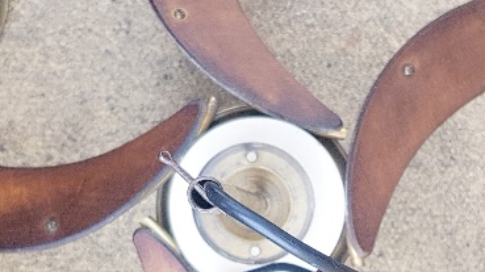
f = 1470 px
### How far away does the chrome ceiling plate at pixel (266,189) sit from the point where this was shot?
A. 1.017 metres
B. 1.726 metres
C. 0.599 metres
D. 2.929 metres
A

